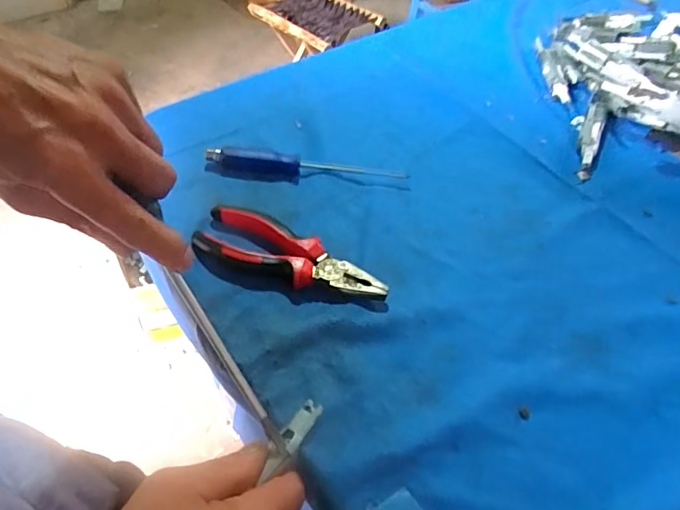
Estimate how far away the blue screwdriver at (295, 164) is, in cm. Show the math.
Edge pixels: (204, 157), (407, 177)
Actual span across the line of sight ~ 19.4 cm
Span in the image = sqrt((407 - 204)**2 + (177 - 157)**2) = 204 px
Focal length ~ 500 px
Distance from the camera = focal length * actual span / span in the image = 500 * 19.4 / 204 = 47.5 cm
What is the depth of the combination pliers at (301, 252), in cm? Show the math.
Edge pixels: (197, 230), (387, 295)
Actual span across the line of sight ~ 16.0 cm
Span in the image = sqrt((387 - 197)**2 + (295 - 230)**2) = 201 px
Distance from the camera = focal length * actual span / span in the image = 500 * 16.0 / 201 = 39.8 cm
